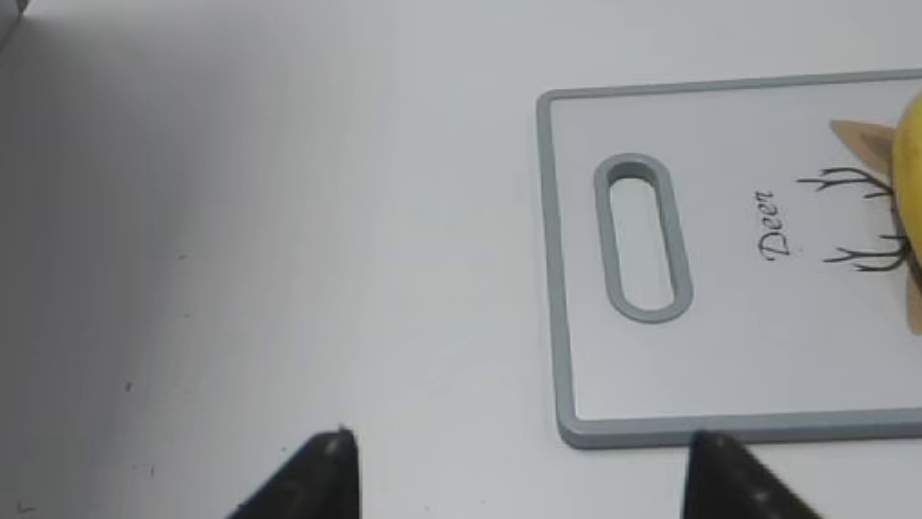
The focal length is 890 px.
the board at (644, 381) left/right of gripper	right
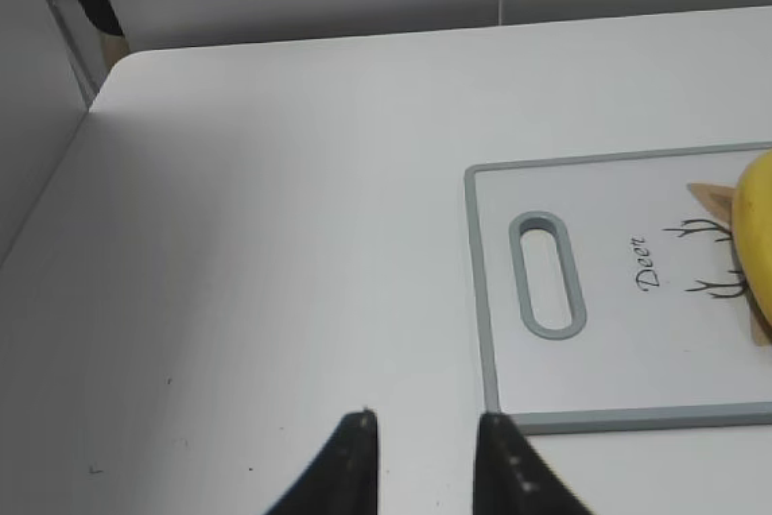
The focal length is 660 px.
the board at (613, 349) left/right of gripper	right
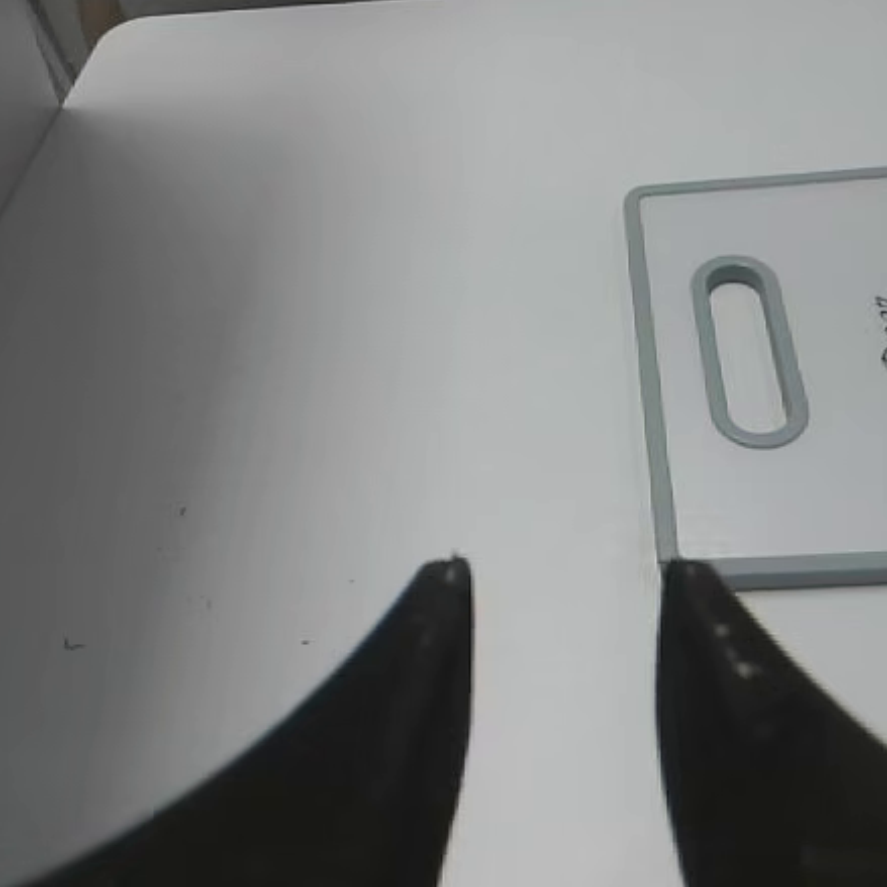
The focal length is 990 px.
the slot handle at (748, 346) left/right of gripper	right
